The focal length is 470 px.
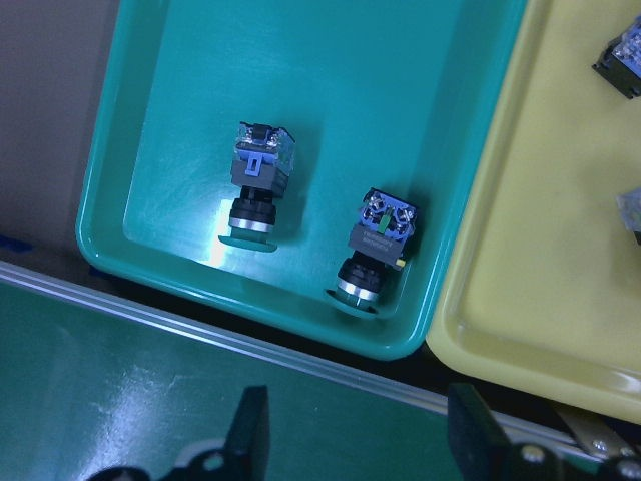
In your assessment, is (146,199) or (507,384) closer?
(507,384)

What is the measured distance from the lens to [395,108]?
304mm

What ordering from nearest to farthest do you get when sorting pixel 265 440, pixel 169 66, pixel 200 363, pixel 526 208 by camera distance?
pixel 265 440
pixel 200 363
pixel 526 208
pixel 169 66

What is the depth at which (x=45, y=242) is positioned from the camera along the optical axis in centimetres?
35.7

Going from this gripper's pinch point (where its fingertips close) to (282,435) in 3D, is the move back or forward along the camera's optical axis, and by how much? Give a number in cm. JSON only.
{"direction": "forward", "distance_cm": 11.0}

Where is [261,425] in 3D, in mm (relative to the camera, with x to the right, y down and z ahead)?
(-18, 55, 140)

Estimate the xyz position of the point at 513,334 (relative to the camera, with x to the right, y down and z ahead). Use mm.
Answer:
(126, 62, 308)

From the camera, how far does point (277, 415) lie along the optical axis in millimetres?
269

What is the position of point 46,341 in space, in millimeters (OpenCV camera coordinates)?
(-171, 62, 288)

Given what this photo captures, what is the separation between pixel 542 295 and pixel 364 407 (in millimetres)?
140

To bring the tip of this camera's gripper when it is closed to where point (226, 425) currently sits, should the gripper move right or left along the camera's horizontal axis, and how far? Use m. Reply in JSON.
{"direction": "left", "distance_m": 0.068}

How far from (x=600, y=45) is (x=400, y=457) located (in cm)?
27.3

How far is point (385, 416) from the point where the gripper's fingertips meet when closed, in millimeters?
109

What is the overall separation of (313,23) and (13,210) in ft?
0.878

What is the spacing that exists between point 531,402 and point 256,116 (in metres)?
0.261

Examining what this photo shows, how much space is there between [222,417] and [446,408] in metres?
0.129

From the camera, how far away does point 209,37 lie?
320 mm

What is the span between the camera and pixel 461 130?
11.15 inches

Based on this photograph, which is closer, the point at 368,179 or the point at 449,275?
the point at 449,275

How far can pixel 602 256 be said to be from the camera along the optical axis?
0.968 ft

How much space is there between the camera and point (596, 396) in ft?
0.909

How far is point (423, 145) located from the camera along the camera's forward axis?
0.303 m

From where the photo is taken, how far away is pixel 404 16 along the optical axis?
0.298 m

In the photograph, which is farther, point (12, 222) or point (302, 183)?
point (12, 222)

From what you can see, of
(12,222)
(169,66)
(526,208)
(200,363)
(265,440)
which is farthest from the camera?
(12,222)

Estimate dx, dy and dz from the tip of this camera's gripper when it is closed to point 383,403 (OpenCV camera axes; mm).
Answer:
(22, 33, 98)

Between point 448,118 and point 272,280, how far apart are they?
15.9cm
